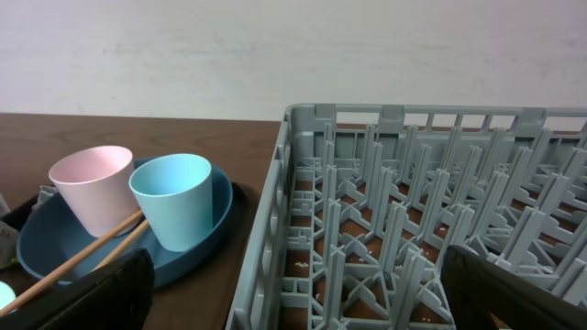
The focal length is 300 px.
Question: Camera view: the grey rack at (x=335, y=225) left or right of the gripper?
Answer: Right.

Question: Measure how far the light blue cup at (x=170, y=182) is from the gripper's fingertips.
Answer: About 25.6 cm.

Question: By how much should the gripper move forward to bring its tips level with the grey rack at (x=335, y=225)?
Answer: About 13.8 cm.

